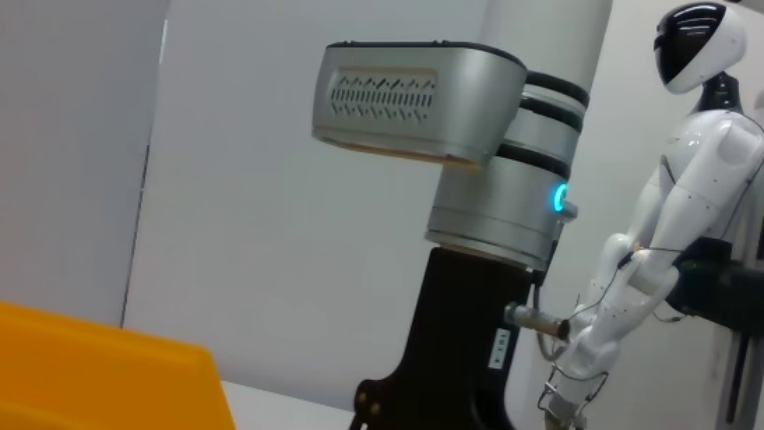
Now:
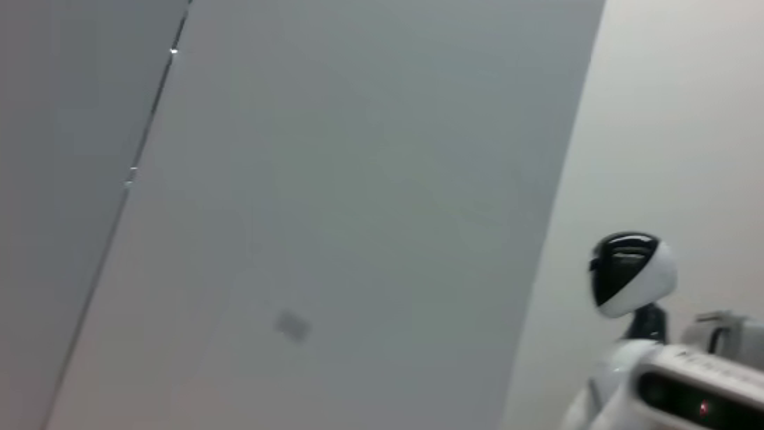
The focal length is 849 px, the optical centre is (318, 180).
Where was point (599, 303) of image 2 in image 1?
[668, 80]
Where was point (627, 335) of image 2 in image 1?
[699, 108]
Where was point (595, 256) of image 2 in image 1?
[660, 32]
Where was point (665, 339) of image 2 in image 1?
[738, 107]
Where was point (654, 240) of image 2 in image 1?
[720, 8]
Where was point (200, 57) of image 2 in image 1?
out of view
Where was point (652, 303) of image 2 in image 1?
[722, 72]
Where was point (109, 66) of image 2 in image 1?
out of view
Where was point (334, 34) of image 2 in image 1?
out of view
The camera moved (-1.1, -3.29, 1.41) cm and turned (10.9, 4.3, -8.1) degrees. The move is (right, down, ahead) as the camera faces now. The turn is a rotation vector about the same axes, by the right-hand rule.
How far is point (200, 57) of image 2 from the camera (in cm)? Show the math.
Same point in image 1: out of view, so can't triangulate
Estimated depth: about 84.3 cm
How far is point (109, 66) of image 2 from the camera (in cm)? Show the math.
Same point in image 1: out of view, so can't triangulate
Estimated depth: about 73.3 cm
